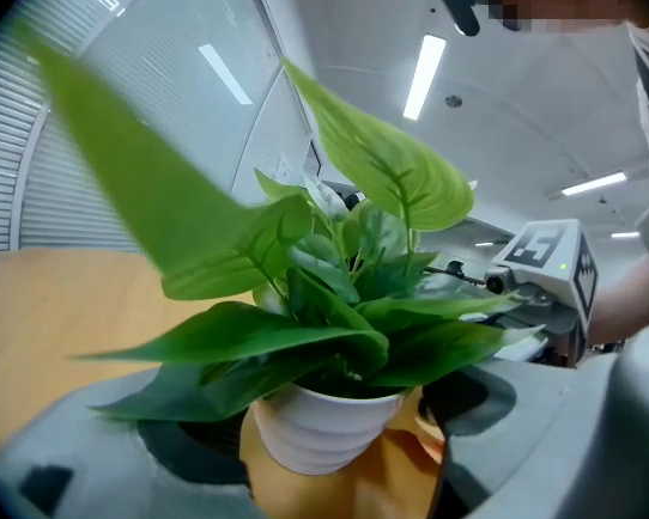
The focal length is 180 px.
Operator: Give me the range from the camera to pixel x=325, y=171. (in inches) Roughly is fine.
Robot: 132
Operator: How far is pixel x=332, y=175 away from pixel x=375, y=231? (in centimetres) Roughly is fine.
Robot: 362
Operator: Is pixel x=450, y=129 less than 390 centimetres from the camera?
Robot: Yes.
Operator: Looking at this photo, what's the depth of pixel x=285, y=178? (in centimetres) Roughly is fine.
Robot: 195
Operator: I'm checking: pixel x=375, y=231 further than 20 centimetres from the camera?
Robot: No.
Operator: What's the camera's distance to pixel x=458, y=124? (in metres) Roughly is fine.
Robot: 2.06
